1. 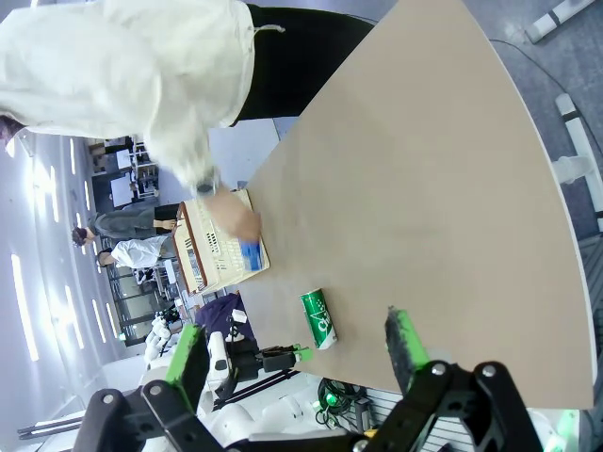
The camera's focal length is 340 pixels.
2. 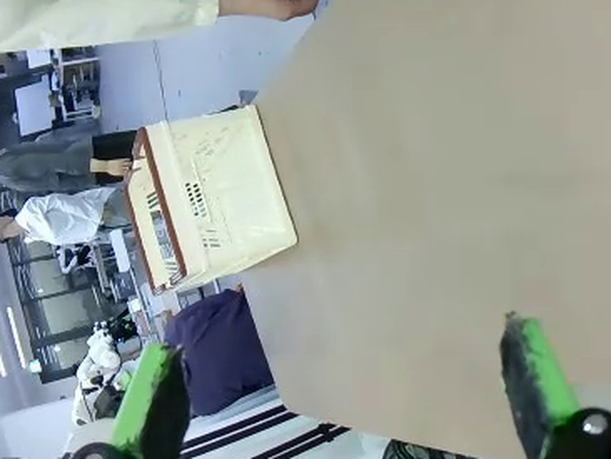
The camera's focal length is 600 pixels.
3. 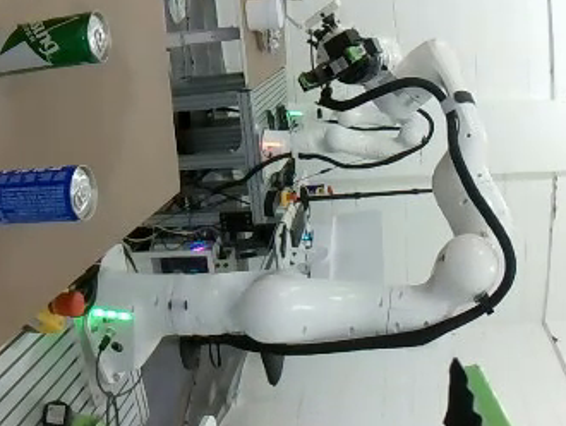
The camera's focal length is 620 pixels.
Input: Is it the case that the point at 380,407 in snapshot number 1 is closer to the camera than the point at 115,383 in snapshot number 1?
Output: Yes
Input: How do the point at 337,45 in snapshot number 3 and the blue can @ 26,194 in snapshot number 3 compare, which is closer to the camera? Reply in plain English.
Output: It's the blue can @ 26,194 in snapshot number 3.
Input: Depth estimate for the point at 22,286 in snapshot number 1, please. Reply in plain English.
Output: 2.86 meters or so.
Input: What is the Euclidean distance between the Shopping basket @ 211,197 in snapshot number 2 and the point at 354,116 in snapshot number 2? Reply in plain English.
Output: Approximately 0.33 meters.
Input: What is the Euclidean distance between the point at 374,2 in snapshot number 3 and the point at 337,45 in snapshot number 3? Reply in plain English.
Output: Looks like 3.38 meters.
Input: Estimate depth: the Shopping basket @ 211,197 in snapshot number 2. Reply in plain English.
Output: 0.97 meters, roughly.
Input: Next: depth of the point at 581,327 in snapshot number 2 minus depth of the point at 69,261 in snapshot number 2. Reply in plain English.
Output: -6.52 meters.
